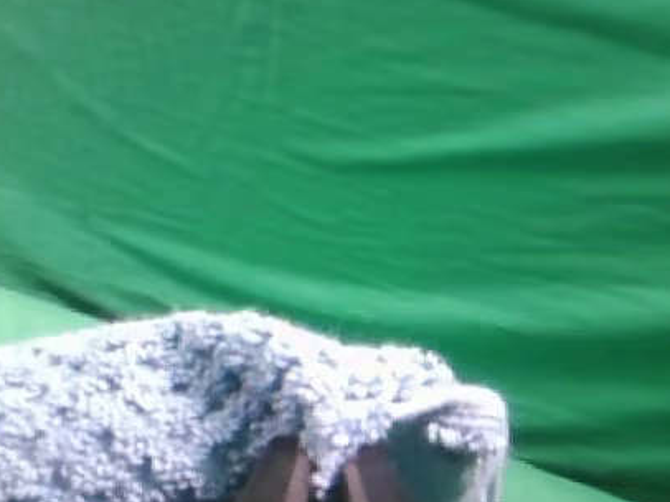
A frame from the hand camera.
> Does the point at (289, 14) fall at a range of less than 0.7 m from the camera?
yep
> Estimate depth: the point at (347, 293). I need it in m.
Somewhere near 0.533 m.
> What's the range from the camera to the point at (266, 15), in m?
Somewhere near 0.411 m.
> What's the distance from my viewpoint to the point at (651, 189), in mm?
It's about 406 mm away.
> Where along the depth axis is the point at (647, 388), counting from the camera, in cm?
About 49.5 cm from the camera.
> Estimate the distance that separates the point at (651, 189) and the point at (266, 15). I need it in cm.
~20.9 cm
